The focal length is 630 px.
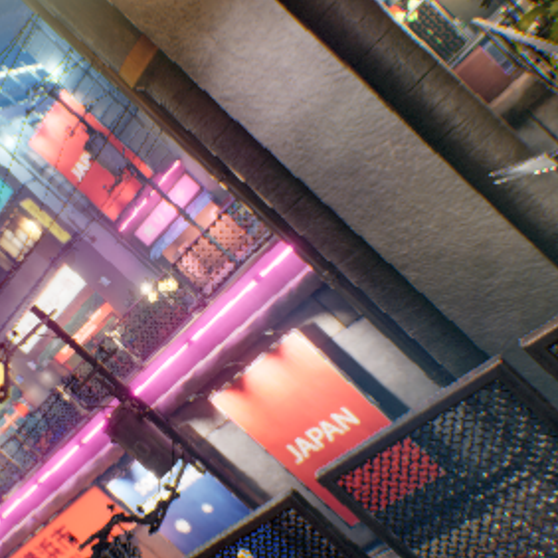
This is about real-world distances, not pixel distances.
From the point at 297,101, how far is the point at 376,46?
1.25 metres

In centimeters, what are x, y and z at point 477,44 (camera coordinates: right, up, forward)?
(520, 645, 1988)

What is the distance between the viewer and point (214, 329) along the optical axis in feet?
47.6

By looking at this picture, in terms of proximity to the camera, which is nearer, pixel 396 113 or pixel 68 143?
pixel 396 113

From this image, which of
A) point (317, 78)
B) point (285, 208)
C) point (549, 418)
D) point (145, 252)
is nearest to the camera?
point (549, 418)

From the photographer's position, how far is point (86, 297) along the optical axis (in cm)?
2722

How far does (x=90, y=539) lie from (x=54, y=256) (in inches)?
706

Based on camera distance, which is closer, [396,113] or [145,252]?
[396,113]

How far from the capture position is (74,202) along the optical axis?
26.7 m

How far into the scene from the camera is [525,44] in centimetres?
714

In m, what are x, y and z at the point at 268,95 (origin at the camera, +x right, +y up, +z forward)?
(-0.26, 2.60, 9.47)

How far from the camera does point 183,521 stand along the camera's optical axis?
51.2ft

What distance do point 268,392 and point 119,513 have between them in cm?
453

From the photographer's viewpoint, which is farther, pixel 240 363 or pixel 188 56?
pixel 240 363

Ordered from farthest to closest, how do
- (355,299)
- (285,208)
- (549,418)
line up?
(355,299) → (285,208) → (549,418)

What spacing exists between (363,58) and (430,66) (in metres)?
0.90

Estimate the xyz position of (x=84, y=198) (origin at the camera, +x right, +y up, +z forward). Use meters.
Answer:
(-8.70, 3.52, 27.05)

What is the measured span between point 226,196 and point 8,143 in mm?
9761

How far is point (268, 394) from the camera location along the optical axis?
13.8 meters

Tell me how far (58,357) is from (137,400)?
1752cm

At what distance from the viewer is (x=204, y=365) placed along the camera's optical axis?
14.3 metres

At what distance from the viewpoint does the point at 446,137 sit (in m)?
9.80

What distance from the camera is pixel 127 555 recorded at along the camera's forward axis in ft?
33.5
